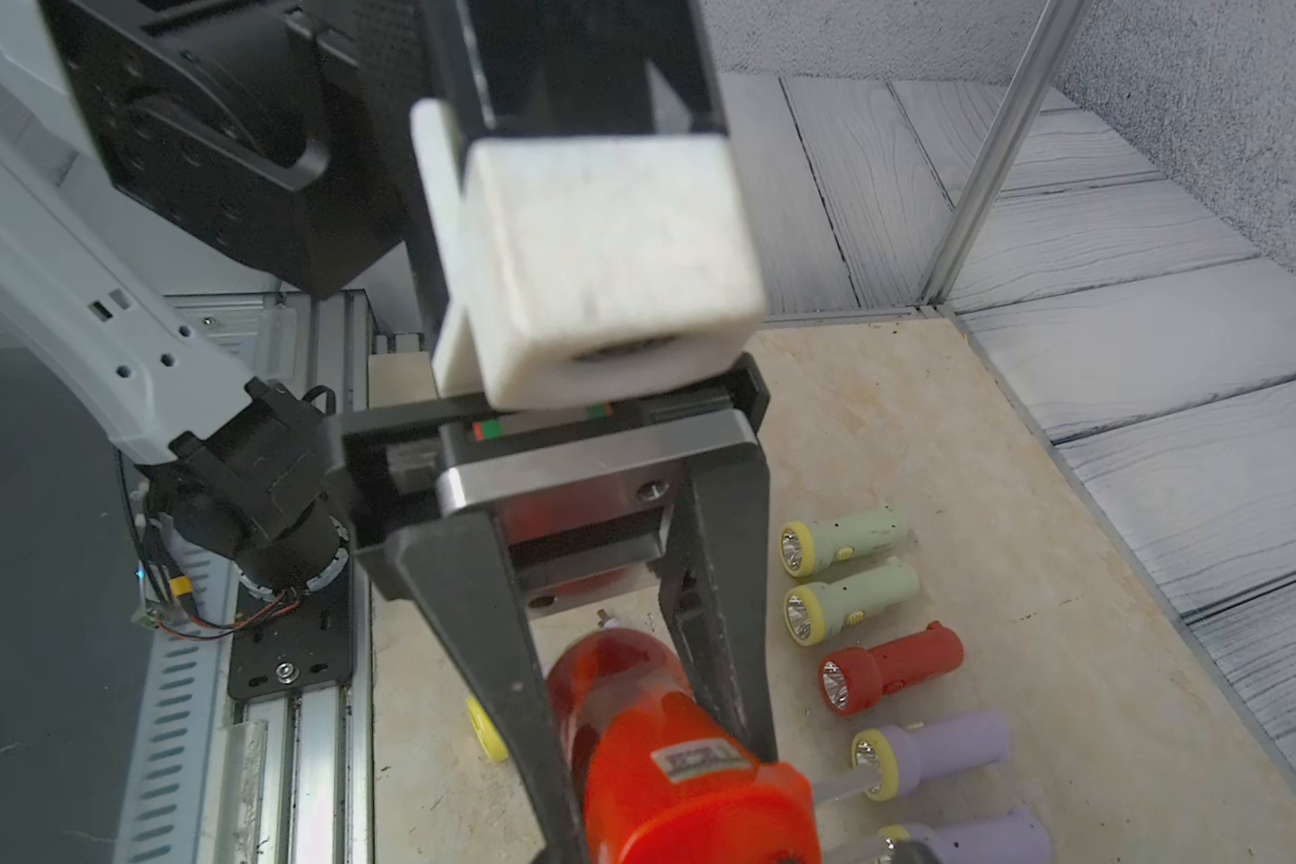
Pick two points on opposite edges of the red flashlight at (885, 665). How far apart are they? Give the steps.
Physical size ≈ 12.3 cm
Edge pixels: (822, 693), (956, 635)
Apparent size = √((956 - 822)² + (693 - 635)²) = 146 px
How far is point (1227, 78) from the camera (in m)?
0.531
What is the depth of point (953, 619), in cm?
54.1
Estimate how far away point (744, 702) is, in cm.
13.4
